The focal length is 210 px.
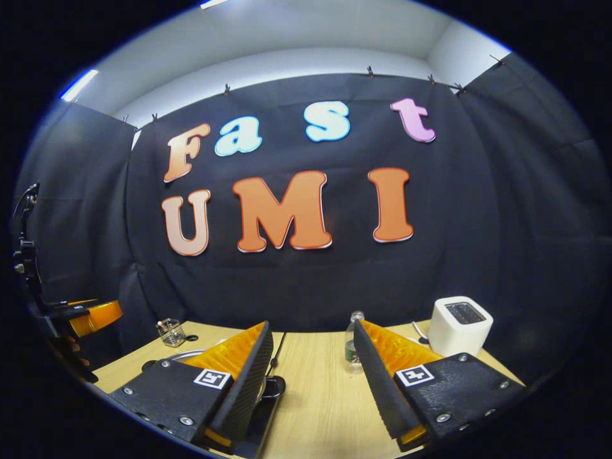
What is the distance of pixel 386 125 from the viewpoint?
0.707 metres

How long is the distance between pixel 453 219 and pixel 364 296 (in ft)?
1.684

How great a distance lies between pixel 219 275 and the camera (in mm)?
779

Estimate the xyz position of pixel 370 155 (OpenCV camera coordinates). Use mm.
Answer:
(248, -324, 718)

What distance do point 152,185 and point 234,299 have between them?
78.8cm

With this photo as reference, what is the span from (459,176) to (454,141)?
19.9 cm

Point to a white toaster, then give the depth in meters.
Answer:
[460, 324], 0.335 meters

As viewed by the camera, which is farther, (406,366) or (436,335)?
(436,335)

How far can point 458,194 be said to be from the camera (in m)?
0.674

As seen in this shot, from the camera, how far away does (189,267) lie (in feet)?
2.632

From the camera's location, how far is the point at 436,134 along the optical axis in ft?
2.240

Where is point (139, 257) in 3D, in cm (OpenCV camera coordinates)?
(-84.3, 15.5, 77.5)

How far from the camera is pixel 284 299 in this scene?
2.474ft

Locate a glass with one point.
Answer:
[171, 331]

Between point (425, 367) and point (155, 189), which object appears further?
point (155, 189)

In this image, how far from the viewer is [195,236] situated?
2.590 feet

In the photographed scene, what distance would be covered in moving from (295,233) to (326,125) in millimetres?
501

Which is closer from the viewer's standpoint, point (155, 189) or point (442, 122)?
point (442, 122)

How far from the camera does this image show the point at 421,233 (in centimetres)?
70.5

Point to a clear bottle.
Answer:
(350, 347)
